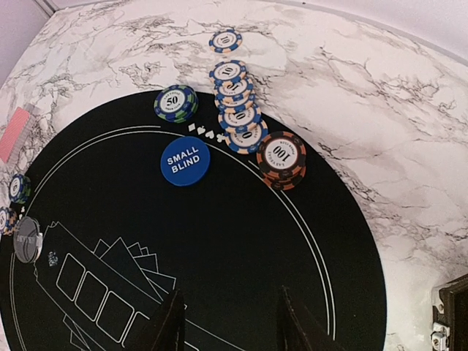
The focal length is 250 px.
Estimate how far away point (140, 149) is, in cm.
24.8
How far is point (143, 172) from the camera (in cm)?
23.9
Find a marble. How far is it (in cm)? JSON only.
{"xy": [374, 99], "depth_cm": 21.7}
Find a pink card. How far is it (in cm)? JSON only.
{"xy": [20, 118], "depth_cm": 30.5}
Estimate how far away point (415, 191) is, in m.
0.183
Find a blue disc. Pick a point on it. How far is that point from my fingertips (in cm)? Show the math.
Where the fingertips would meet: pixel (230, 301), depth ≈ 9.4 cm
Blue disc: pixel (186, 156), depth ≈ 23.1 cm
Forward = object depth - fingertip depth = 23.1 - 9.4 = 13.7 cm
Right of the fingertips ≈ -4.0 cm
Down from the fingertips ≈ -6.8 cm
Distance = √(forward² + right² + down²) = √(13.7² + (-4.0)² + (-6.8)²) = 15.8 cm
